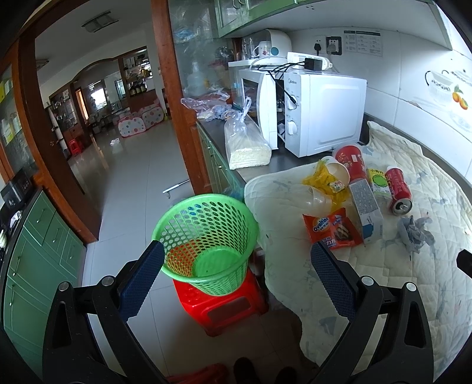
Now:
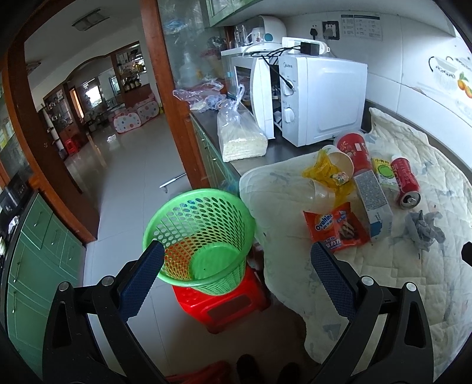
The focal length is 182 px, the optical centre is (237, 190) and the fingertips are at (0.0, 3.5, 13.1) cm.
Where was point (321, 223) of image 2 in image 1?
[319, 225]
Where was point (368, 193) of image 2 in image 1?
[361, 199]
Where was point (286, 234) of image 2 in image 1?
[286, 235]
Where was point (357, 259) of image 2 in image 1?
[351, 258]
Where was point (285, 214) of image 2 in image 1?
[286, 218]
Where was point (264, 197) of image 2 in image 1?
[267, 202]
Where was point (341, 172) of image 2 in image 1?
[337, 180]
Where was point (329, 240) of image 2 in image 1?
[325, 240]
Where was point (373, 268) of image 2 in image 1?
[366, 268]
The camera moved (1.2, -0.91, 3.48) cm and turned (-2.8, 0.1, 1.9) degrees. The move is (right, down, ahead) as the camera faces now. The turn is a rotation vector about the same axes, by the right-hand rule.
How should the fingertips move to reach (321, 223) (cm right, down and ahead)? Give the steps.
Same point in image 1: (319, 225)
Lens distortion: small
With the camera's turn undone = (319, 225) rotated by (2.8, -0.1, -1.9) degrees = (319, 213)
Parallax in y = 213 - 223 = -10 px
Pixels from centre = 213 - 190 = 23 px
Depth = (focal length * move down - pixels from centre * move ahead) / parallax = (182 * (-0.91) - 23 * 3.48) / (-10) = (-165.62 - 80.04) / (-10) = -245.66 / (-10) = 24.6 cm
Right of the camera ≈ 12.5 cm
Down from the camera ≈ 4.8 cm
Offset = (right, down, depth) - fingertips = (12.5, 4.8, 24.6) - (0.0, 3.5, 13.1) = (12.5, 1.3, 11.5) cm
If I closed now, would that point be between the fingertips? no
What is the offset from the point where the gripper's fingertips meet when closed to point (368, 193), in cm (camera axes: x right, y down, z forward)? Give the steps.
Same point in image 1: (361, 199)
Lens distortion: too large to triangulate
Estimated depth ≈ 24.0 cm
Right of the camera ≈ 21.2 cm
Down from the camera ≈ 0.4 cm
Offset = (right, down, depth) - fingertips = (21.2, 0.4, 24.0) - (0.0, 3.5, 13.1) = (21.2, -3.1, 10.9) cm
If I closed now, would that point be between the fingertips? no
